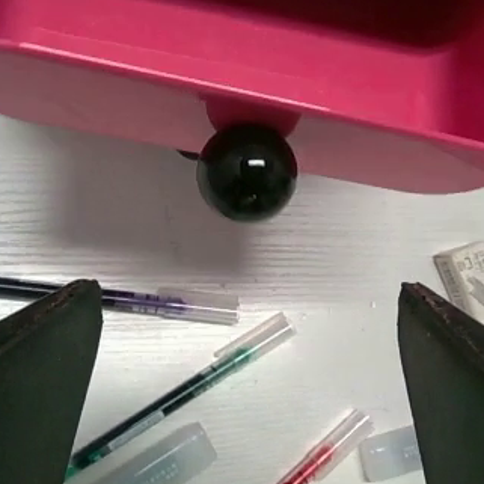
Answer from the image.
(1) How far in front of the tool tip does the red pen near (355, 427) sit along the approach axis, ignoring sideways offset, in centimeters?
Solution: 4.4 cm
(2) How much more forward travel do the fingers need to be level with the mint marker near (257, 343), in centimeters?
Solution: 7.6 cm
(3) Lateral shift needed to align the end effector with the red pen near (355, 427), in centimeters?
Solution: Right: 5.5 cm
(4) how much further forward from the jaw tips to the black knob near (246, 163)
Use centimeters.
Solution: 4.1 cm
